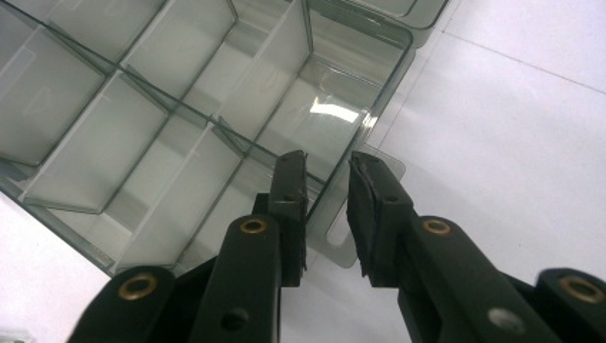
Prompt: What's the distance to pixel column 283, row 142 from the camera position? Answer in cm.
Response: 15.2

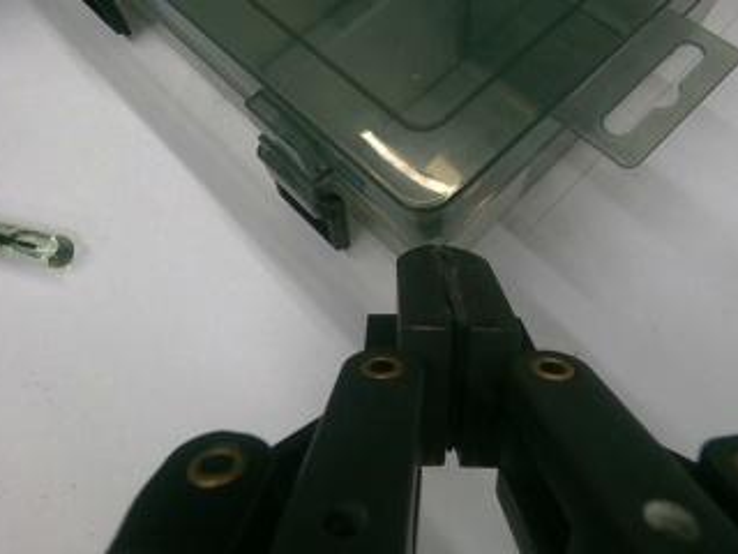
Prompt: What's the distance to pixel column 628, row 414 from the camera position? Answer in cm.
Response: 6.0

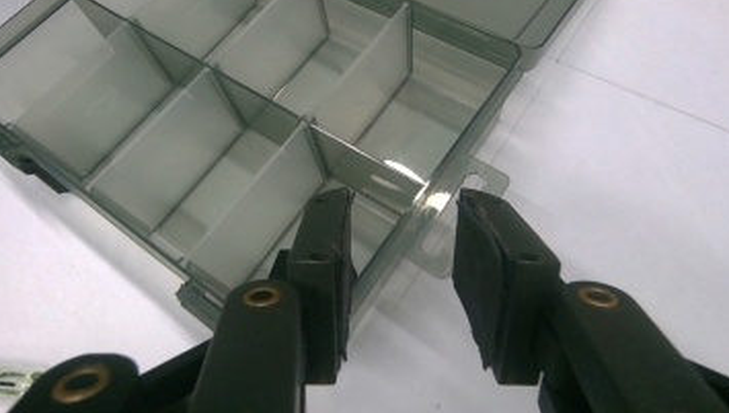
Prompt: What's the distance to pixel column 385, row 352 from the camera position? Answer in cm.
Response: 16.1

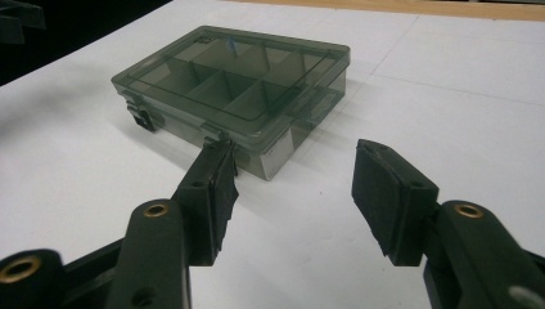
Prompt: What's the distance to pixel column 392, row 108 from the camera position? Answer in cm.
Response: 24.6

